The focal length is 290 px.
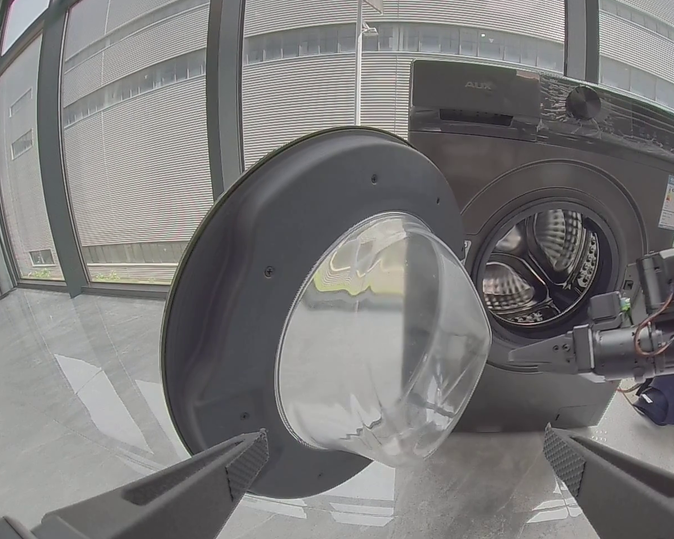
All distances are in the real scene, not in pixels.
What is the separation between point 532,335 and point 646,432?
0.584m

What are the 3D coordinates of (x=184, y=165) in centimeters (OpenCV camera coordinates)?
(-78.4, -52.3, 140.4)

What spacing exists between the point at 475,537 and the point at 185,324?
0.658 metres

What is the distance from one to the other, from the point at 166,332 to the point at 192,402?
60mm

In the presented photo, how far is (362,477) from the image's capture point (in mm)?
591

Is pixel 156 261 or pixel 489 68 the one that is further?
pixel 156 261

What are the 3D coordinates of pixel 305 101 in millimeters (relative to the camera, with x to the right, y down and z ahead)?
(-157, -720, 1181)

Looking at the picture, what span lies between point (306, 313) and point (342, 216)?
0.296 ft

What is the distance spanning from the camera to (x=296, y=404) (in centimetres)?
26.6

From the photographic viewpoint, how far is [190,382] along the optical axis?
0.713 feet

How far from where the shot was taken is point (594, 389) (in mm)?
510

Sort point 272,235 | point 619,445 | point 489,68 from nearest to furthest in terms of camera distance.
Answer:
1. point 272,235
2. point 489,68
3. point 619,445

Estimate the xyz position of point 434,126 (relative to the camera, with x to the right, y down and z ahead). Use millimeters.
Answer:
(150, -237, 433)

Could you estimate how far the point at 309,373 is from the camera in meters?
0.266

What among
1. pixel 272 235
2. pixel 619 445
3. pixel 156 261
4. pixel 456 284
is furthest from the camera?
pixel 156 261

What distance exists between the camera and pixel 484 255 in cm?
48.8

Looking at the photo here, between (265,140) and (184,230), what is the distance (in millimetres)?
667

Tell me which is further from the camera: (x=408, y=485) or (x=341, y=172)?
(x=408, y=485)

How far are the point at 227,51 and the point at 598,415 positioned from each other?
187.8 cm

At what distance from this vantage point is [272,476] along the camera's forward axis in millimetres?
265

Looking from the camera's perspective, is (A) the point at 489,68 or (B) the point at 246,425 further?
(A) the point at 489,68

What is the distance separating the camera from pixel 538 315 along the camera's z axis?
58.8 cm

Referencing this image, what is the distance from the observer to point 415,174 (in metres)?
0.310
